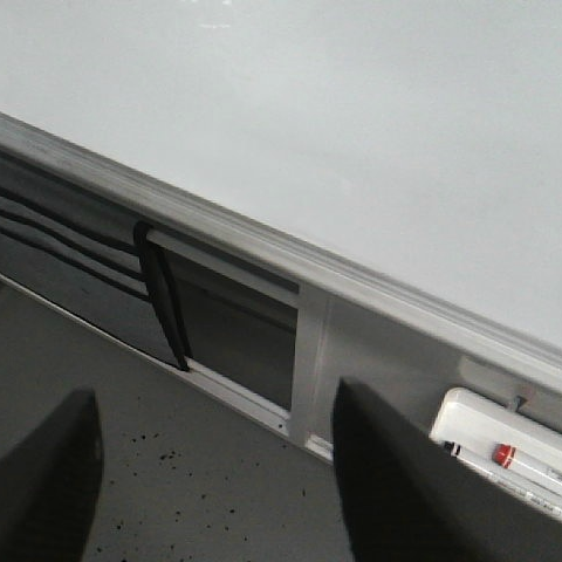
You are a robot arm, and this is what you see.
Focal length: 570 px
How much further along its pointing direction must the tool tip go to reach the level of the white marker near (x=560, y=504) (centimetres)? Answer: 17.6
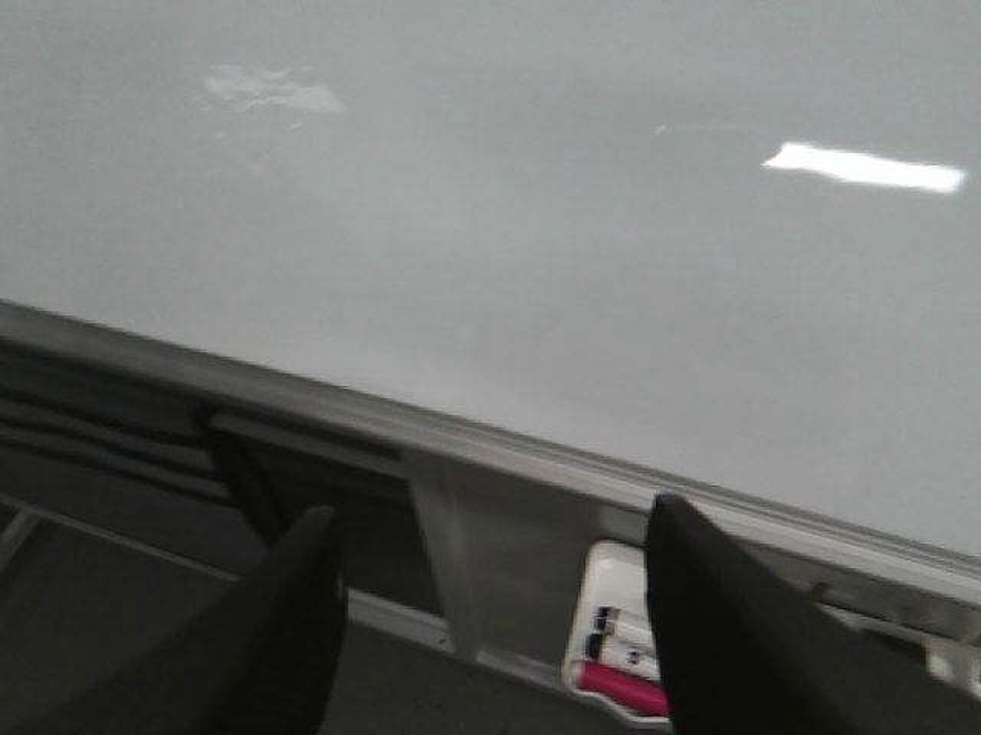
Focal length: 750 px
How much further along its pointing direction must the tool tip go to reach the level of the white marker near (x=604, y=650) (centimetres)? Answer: 21.9
